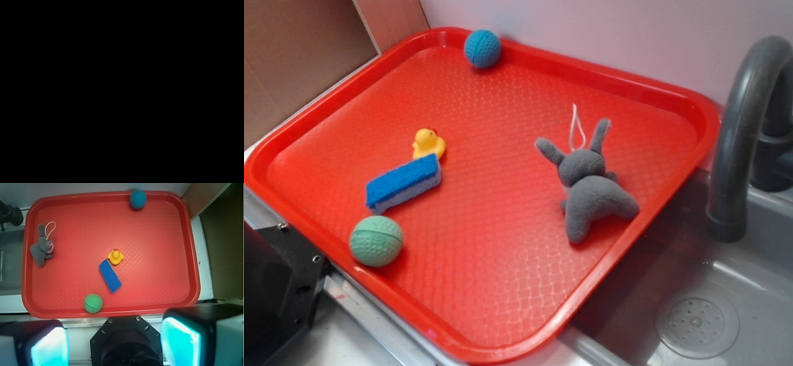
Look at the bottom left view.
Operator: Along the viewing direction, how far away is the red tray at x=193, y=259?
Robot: 0.295 m.
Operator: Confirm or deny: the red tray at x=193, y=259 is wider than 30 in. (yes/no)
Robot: No.
